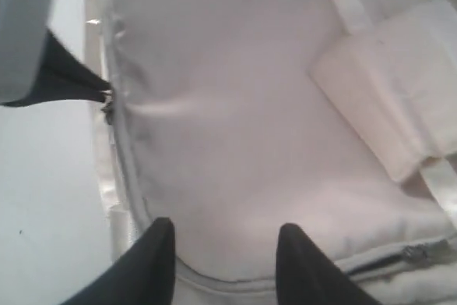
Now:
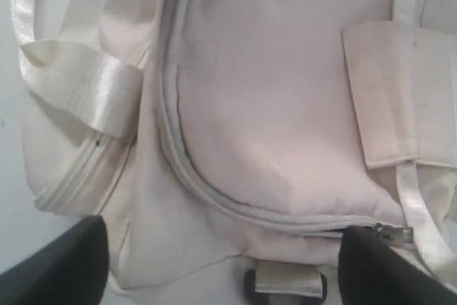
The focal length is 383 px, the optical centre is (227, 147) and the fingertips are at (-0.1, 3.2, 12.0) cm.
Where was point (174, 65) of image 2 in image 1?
[139, 199]
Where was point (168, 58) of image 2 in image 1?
[133, 196]
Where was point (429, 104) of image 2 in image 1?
[426, 90]
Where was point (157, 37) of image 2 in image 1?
[122, 186]
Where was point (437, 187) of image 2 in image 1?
out of view
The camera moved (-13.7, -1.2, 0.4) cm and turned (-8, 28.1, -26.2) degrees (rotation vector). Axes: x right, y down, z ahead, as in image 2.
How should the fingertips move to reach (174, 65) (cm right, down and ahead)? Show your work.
Same point in image 1: (139, 199)
Lens distortion: small
Without the rotation = (139, 199) rotated by (8, -28.1, 26.2) degrees = (-105, 44)
Shift in x = -105 − 174 = -279 px
Pixels from centre = -105 − 227 = -332 px
Depth = (focal length × move right − pixels from centre × move ahead) ÷ shift = (383 × (-13.7) − (-332) × 0.4) ÷ (-279) = (-5247.1 − (-132.8)) ÷ (-279) = -5114.3 ÷ (-279) = 18.3 cm
Right of the camera = (x − centre x) × depth ÷ focal length = (174 − 227) × 18.3 ÷ 383 = -2.5 cm
Down from the camera = (y − centre y) × depth ÷ focal length = (65 − 147) × 18.3 ÷ 383 = -3.9 cm
Offset = (right, down, depth) − fingertips = (-2.5, -3.9, 18.3) − (-0.1, 3.2, 12.0) = (-2.4, -7.1, 6.3) cm
Between the fingers? no
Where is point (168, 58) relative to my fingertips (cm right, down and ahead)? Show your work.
Same point in image 1: (133, 196)
Lens distortion: small
Without the rotation = (133, 196) rotated by (8, -28.1, 26.2) degrees = (-113, 37)
Shift in x = -113 − 168 = -281 px
Pixels from centre = -113 − 227 = -340 px
Depth = (focal length × move right − pixels from centre × move ahead) ÷ shift = (383 × (-13.7) − (-340) × 0.4) ÷ (-281) = (-5247.1 − (-136)) ÷ (-281) = -5111.1 ÷ (-281) = 18.2 cm
Right of the camera = (x − centre x) × depth ÷ focal length = (168 − 227) × 18.2 ÷ 383 = -2.8 cm
Down from the camera = (y − centre y) × depth ÷ focal length = (58 − 147) × 18.2 ÷ 383 = -4.2 cm
Offset = (right, down, depth) − fingertips = (-2.8, -4.2, 18.2) − (-0.1, 3.2, 12.0) = (-2.7, -7.4, 6.2) cm
Between the fingers? no
